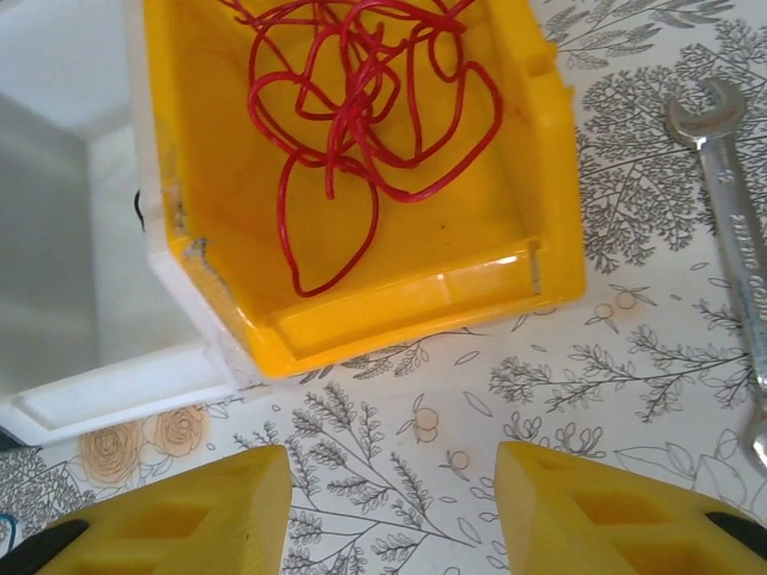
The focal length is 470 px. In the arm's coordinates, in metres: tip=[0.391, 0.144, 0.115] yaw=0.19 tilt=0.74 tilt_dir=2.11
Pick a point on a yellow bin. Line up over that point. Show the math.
Yellow bin: pixel (416, 274)
Where the gripper would land: (465, 434)
Gap right in the image ≈ -0.007 m
Gap up in the image ≈ 0.053 m
Image right, in the arm's axes = (cos(yaw), sin(yaw)) = (cos(0.19), sin(0.19)) = (0.982, 0.189)
Image up, in the arm's axes = (-sin(yaw), cos(yaw)) = (-0.189, 0.982)
Move = gap right × image right + gap up × image up = -0.007 × (0.982, 0.189) + 0.053 × (-0.189, 0.982) = (-0.017, 0.051) m
New position = tip + move = (0.391, 0.144) + (-0.017, 0.051) = (0.374, 0.195) m
Distance to move = √((-0.017)² + 0.051²) = 0.054 m
Lined up to begin with (within 0.02 m)? 0.054 ≥ 0.02, so no
